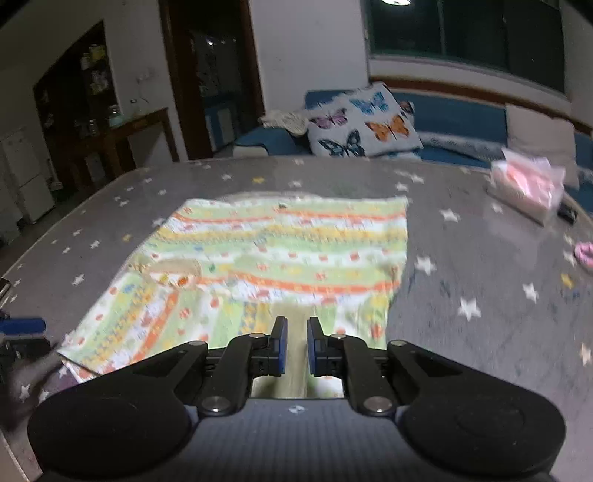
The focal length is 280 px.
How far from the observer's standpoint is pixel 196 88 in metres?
2.13

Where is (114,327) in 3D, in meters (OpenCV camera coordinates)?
(-0.171, 0.066, 0.212)

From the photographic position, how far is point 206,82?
314.7 centimetres

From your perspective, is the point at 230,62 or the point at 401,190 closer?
the point at 401,190

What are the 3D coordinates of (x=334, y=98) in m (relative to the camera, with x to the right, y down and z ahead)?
(0.229, -0.946, 1.446)

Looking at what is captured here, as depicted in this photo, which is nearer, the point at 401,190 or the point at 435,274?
the point at 435,274

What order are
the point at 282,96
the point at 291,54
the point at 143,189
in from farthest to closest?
the point at 282,96 → the point at 291,54 → the point at 143,189

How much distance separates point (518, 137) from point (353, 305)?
1.82m

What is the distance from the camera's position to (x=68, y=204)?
2.86 metres

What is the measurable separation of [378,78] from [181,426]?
89.43 inches

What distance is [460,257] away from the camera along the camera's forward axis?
0.849 ft

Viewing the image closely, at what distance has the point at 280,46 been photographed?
1533 millimetres

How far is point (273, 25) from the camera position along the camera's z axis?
1429 mm

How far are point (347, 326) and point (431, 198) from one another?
270 mm

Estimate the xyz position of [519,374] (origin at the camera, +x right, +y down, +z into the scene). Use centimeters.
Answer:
(17.2, 9.1, 14.5)

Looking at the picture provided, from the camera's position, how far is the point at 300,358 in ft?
0.57

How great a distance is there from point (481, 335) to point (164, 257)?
35.3 centimetres

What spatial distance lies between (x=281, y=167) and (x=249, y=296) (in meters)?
0.34

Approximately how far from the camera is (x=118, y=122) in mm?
2045

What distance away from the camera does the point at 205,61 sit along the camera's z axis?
3006 mm

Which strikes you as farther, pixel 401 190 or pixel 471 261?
pixel 401 190

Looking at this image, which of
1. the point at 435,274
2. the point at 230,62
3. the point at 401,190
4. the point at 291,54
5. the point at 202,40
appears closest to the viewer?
the point at 435,274

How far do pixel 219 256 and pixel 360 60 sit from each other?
1835 millimetres
